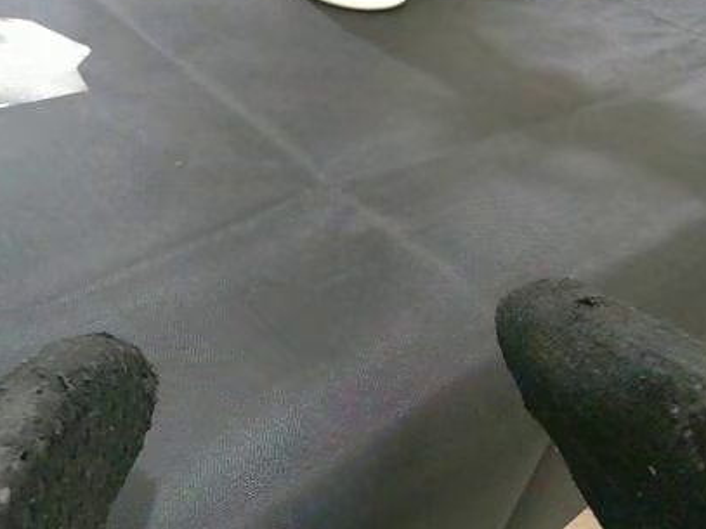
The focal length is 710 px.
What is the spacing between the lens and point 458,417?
158 millimetres

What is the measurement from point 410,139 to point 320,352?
9.5 centimetres

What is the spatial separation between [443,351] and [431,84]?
12.4 centimetres

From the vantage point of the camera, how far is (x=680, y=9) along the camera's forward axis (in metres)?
0.36

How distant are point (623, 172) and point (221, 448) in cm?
16.7

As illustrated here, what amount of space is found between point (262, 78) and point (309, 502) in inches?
5.88

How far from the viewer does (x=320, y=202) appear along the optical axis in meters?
0.19

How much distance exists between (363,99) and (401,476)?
0.441ft

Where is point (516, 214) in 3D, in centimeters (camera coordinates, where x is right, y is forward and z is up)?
(4.7, 20.5, 1.4)

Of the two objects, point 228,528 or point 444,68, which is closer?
point 228,528

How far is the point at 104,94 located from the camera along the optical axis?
0.21 m

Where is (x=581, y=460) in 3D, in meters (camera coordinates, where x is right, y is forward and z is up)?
(0.028, 0.087, -0.024)

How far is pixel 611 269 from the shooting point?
198 millimetres

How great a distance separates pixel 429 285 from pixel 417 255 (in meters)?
0.01

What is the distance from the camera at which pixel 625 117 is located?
265 millimetres

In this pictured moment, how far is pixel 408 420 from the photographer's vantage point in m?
0.15

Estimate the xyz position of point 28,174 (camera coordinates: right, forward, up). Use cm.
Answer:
(-8.3, 17.3, 2.3)

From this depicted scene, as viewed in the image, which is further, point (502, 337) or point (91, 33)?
point (91, 33)

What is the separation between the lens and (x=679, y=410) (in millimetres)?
70

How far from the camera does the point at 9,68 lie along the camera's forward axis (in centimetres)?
20.6

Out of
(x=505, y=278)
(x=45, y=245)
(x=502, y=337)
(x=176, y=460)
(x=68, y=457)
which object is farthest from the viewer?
(x=505, y=278)

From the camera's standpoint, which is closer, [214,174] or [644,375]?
[644,375]

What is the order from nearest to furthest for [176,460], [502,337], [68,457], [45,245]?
[68,457] → [502,337] → [176,460] → [45,245]
